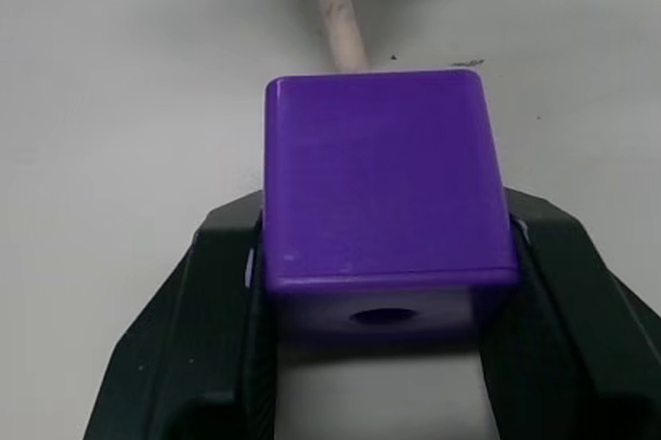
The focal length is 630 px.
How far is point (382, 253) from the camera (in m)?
0.070
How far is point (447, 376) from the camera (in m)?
0.087
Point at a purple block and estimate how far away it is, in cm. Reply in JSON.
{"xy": [390, 245], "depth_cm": 7.1}
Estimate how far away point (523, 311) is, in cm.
7.0
